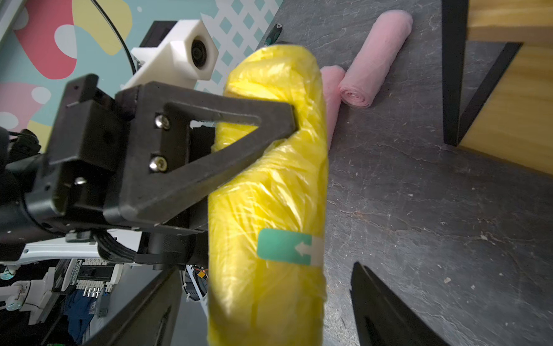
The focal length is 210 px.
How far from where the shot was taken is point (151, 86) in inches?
3.98

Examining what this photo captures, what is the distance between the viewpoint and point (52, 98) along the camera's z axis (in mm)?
397

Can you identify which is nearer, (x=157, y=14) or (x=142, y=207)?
(x=142, y=207)

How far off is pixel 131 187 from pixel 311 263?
7.7 cm

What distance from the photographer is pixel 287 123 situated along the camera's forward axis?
0.092m

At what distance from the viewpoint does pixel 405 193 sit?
0.283m

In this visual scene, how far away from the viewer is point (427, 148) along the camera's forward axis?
28.5 centimetres

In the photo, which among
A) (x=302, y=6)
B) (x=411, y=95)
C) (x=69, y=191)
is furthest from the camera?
(x=302, y=6)

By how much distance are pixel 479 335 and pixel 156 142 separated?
31.3 cm

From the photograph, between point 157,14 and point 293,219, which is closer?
point 293,219

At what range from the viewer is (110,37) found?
416mm

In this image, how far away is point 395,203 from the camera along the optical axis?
28.5cm

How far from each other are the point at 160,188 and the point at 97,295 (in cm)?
78.8

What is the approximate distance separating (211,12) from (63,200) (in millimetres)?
612

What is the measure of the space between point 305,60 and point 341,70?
0.292 m

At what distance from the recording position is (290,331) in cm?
7.5

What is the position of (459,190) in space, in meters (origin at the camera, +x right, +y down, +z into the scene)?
(0.206, 0.018, 0.255)

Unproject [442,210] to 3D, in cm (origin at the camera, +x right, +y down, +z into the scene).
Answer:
(19.0, 4.0, 25.8)

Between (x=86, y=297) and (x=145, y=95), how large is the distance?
2.757 ft

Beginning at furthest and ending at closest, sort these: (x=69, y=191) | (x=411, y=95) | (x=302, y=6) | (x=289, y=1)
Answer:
1. (x=289, y=1)
2. (x=302, y=6)
3. (x=411, y=95)
4. (x=69, y=191)

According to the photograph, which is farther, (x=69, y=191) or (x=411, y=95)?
(x=411, y=95)

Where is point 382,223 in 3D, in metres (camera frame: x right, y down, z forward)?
(0.137, 0.060, 0.286)

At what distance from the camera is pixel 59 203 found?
0.242 feet
